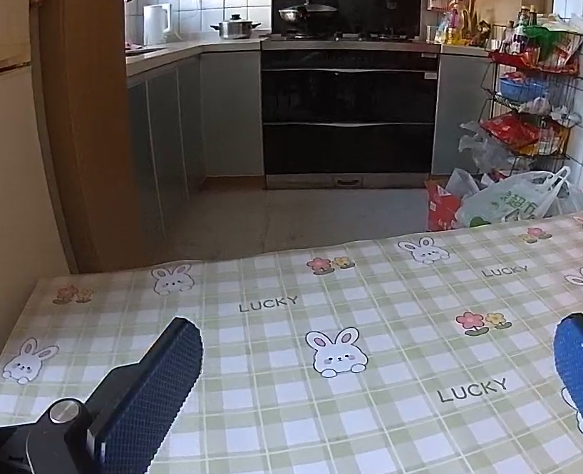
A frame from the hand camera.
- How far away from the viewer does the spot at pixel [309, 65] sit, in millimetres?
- Around 2076mm
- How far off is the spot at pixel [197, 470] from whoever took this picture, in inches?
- Around 16.3in
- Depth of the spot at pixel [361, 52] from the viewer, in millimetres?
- Around 2027mm
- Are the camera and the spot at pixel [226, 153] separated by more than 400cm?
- Nope
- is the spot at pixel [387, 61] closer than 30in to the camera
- Nope
